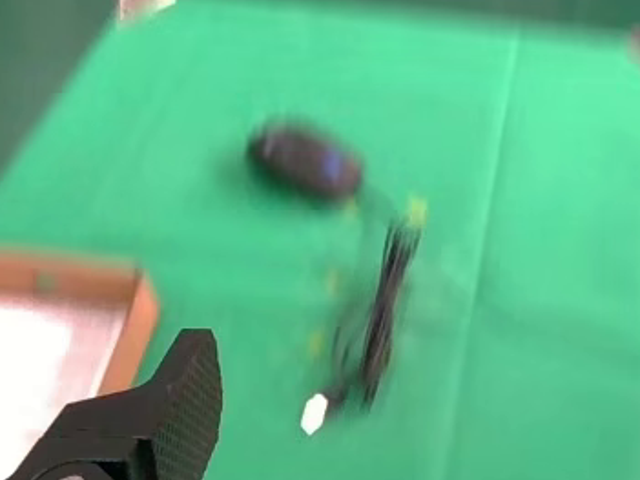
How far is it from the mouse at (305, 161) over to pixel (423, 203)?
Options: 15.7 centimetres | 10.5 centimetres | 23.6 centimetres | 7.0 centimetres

10.5 centimetres

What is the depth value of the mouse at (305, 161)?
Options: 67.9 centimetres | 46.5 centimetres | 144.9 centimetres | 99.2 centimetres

67.9 centimetres

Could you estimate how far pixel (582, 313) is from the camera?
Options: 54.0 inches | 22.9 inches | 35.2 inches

22.9 inches

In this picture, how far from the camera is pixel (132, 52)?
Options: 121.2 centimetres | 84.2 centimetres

84.2 centimetres

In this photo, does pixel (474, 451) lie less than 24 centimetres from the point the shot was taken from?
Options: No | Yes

No

